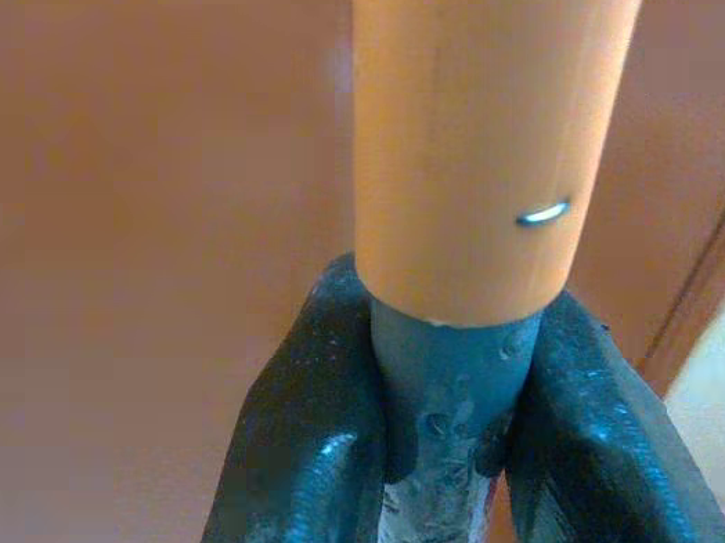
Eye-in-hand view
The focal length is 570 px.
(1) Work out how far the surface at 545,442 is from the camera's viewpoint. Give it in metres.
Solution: Approximately 0.065 m.
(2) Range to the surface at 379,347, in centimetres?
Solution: The depth is 6.8 cm.
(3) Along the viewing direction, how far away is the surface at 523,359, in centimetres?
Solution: The surface at 523,359 sits about 6.6 cm away.
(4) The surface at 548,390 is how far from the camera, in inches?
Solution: I'd say 2.6 in.
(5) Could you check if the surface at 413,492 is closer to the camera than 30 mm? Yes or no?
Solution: No.
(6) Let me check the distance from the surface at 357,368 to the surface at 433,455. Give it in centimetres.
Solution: Around 1.7 cm, point to point.
